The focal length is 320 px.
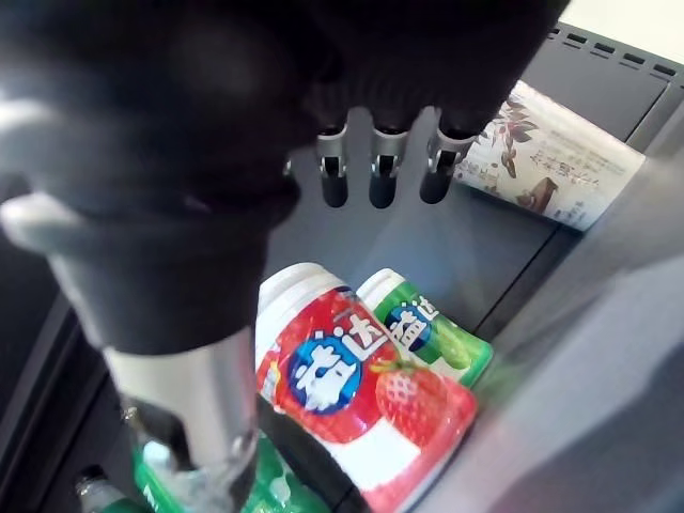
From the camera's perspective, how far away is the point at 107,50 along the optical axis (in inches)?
1.46

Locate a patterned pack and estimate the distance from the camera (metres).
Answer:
[550, 150], 0.233 metres

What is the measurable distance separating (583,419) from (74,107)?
0.132 m

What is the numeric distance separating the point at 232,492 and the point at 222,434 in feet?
0.059

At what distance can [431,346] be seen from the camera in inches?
8.68

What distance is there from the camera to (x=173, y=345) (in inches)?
2.58

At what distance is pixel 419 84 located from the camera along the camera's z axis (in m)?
0.065

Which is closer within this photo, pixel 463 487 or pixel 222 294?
pixel 222 294

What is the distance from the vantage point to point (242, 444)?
8.0 cm

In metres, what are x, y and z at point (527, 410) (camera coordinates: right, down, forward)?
(0.075, 0.056, 0.125)

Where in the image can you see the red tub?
[353, 395]

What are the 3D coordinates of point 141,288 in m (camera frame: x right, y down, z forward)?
(-0.034, 0.004, 0.057)

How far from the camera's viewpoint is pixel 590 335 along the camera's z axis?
0.404 feet

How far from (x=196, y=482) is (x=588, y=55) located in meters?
0.430

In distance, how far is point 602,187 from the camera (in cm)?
22.7

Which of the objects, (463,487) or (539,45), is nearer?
(539,45)

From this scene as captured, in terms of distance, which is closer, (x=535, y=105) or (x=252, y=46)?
(x=252, y=46)

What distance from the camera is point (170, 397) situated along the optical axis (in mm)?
70
